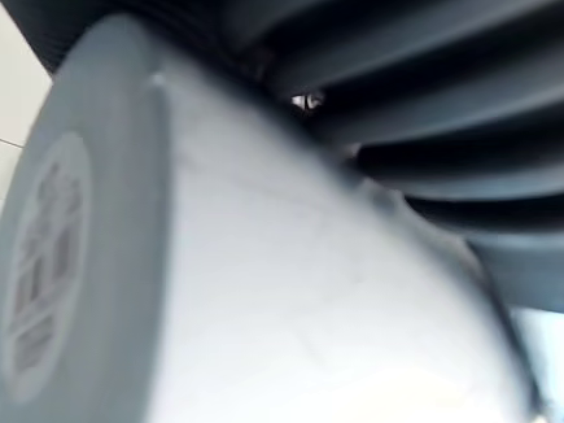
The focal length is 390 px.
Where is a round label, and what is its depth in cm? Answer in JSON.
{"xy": [46, 275], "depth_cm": 6.6}
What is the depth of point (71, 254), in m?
0.062
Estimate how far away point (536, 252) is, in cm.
6.5
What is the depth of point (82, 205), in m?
0.063
